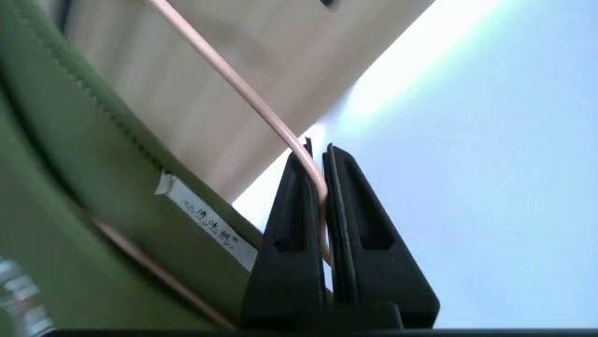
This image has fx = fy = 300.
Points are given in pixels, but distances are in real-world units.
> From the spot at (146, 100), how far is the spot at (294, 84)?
Approx. 42.4 centimetres
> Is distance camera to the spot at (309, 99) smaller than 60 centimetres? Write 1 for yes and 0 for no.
0
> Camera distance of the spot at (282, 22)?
Approx. 75.8 centimetres
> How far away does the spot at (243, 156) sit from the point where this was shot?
Approx. 114.4 centimetres
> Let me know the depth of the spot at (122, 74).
Approx. 75.9 centimetres
